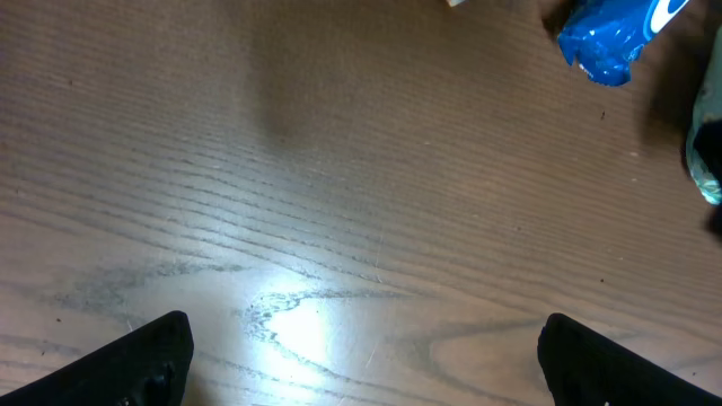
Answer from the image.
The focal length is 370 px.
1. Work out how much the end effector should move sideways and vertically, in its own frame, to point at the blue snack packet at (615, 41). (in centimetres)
right by 12.8, up by 6.6
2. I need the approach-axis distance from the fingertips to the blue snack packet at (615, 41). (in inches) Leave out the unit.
5.1
